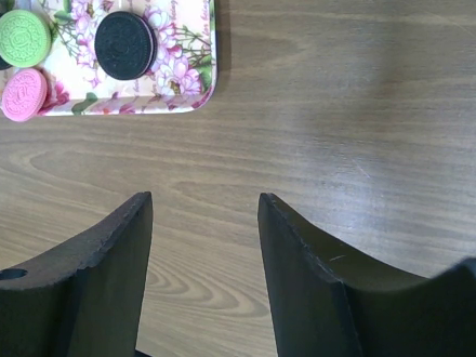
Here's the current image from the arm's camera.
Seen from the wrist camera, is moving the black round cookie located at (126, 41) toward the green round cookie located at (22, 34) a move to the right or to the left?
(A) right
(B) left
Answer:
(B) left
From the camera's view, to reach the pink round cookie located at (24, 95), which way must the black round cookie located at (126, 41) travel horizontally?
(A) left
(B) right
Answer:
(A) left
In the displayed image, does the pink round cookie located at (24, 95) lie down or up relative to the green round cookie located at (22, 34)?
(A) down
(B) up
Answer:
(A) down
